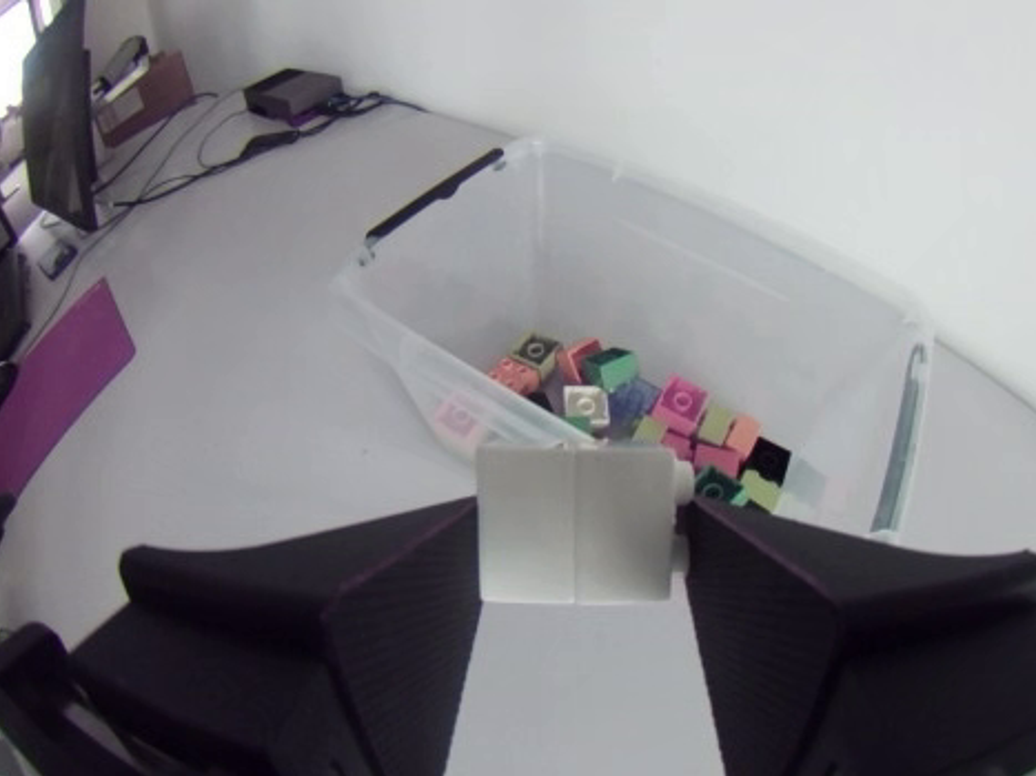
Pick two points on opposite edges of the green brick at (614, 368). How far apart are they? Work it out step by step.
Actual span ~ 3.9 cm
Endpoints: (584, 378), (634, 362)
Span in pixels = sqrt((634 - 584)**2 + (378 - 362)**2) = 52 px
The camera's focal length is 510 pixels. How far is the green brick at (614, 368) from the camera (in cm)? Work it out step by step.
Distance from the camera = focal length * actual span / span in pixels = 510 * 3.9 / 52 = 38.2 cm
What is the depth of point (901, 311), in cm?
24.8
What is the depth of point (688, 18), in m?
0.421
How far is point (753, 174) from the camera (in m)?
0.511
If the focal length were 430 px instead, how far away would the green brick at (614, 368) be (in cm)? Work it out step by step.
Distance from the camera = focal length * actual span / span in pixels = 430 * 3.9 / 52 = 32.2 cm
